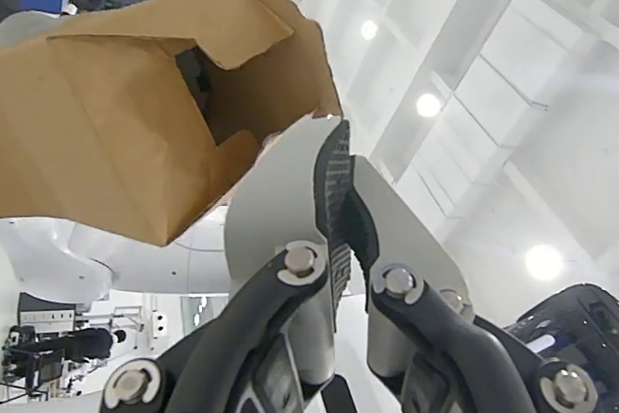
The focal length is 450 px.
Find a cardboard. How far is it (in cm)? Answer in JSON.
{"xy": [82, 122], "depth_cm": 14.8}
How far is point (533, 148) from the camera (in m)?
6.98
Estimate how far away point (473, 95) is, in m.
7.19
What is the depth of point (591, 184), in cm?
640.1
